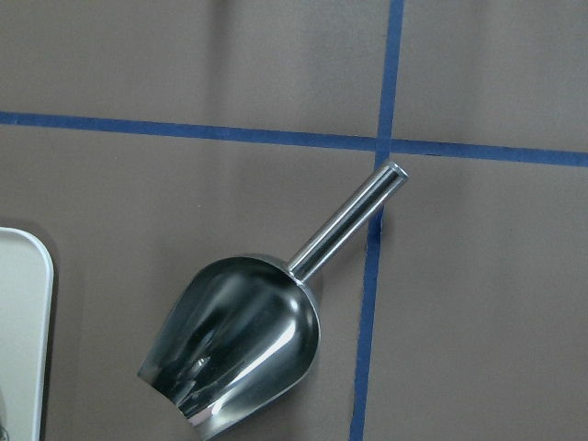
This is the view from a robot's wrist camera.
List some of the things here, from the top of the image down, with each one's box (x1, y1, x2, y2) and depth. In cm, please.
- metal scoop: [139, 161, 408, 440], 29.0 cm
- white plastic tray: [0, 227, 53, 441], 33.1 cm

